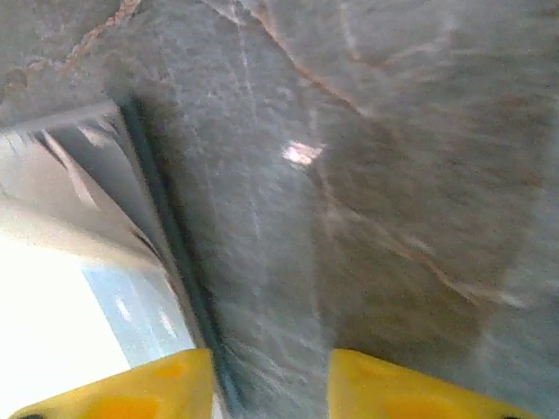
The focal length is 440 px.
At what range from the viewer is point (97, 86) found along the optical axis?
3.67 inches

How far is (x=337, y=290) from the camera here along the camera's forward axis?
3.33 inches

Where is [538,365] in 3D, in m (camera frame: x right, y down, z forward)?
(0.041, 0.024, 0.070)

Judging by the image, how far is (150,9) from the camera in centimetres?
7.6

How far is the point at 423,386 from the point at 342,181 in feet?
0.121

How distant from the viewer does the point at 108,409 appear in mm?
71

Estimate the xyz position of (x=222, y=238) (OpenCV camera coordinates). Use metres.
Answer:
(-0.012, 0.006, 0.095)

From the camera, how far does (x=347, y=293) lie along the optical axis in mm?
84

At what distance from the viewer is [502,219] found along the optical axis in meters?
0.062

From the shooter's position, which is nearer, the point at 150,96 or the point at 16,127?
the point at 150,96

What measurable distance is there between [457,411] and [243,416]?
0.248 feet

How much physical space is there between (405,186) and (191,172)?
4.4cm

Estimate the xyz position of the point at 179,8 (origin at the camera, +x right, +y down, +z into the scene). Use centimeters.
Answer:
(-1.7, -3.4, 7.3)

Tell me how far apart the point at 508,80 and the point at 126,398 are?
72 millimetres

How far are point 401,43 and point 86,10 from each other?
63 mm

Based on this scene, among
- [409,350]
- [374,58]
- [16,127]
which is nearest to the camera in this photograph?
[374,58]

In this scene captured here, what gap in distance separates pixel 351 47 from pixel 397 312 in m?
0.046

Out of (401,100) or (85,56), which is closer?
(401,100)

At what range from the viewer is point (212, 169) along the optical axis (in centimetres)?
8.7

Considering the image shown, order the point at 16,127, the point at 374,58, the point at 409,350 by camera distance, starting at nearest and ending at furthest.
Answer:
the point at 374,58
the point at 409,350
the point at 16,127

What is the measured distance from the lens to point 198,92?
79 mm

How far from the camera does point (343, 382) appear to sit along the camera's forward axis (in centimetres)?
7.7

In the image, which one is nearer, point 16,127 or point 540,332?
point 540,332
